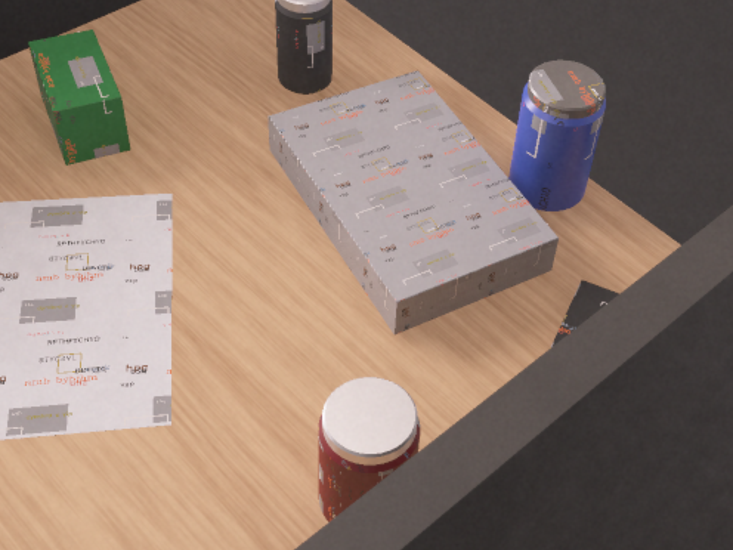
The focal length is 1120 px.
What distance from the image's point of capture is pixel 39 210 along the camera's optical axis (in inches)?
47.94

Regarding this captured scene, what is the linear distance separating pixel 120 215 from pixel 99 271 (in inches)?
3.12

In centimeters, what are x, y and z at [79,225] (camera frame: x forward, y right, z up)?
(120.5, -29.9, 5.2)

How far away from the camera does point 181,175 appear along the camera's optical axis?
1.259m

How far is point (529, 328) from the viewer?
113.1 cm

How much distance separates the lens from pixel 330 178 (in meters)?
1.188

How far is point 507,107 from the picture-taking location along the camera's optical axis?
255.5 cm

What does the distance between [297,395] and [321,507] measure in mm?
127

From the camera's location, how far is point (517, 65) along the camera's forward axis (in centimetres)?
265.4

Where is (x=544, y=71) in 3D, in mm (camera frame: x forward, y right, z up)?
(1159, 186, 212)

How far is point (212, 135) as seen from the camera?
130.2 cm

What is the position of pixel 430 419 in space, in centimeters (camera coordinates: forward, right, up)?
(105.8, 6.1, -13.5)

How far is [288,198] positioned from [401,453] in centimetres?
42.9

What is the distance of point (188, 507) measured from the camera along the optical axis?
3.264ft

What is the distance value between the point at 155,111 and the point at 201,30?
0.160 m

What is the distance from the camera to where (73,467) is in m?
1.019
